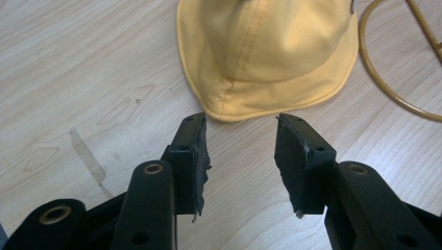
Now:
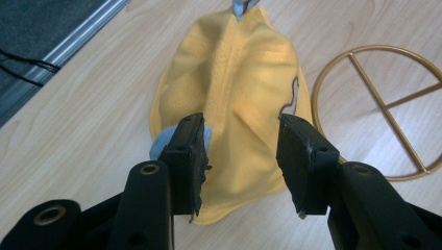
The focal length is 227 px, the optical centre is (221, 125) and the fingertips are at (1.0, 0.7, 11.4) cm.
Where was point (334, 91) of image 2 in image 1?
[384, 22]
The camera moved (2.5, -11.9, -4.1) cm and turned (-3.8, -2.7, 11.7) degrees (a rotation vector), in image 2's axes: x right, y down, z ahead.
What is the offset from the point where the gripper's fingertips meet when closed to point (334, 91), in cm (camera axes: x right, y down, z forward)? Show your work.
Same point in image 1: (384, 22)
Lens distortion: small
With the camera's turn undone = (384, 22) rotated by (3.8, 2.7, -11.7) degrees = (379, -36)
Disparity in y = -36 − 91 = -127 px
Pixels from centre = -36 − 125 = -161 px
Depth = (focal length × move down − pixels from centre × move ahead) ÷ disparity = (227 × (-11.9) − (-161) × (-4.1)) ÷ (-127) = (-2701.3 − 660.1) ÷ (-127) = -3361.4 ÷ (-127) = 26.5 cm
Right of the camera = (x − centre x) × depth ÷ focal length = (334 − 221) × 26.5 ÷ 227 = 13.2 cm
Down from the camera = (y − centre y) × depth ÷ focal length = (91 − 125) × 26.5 ÷ 227 = -4.0 cm
From the fingertips = (right, down, depth) − fingertips = (13.2, -4.0, 26.5) − (1.0, 0.7, 11.4) = (12.2, -4.7, 15.1) cm
Is that point where the fingertips would close? no
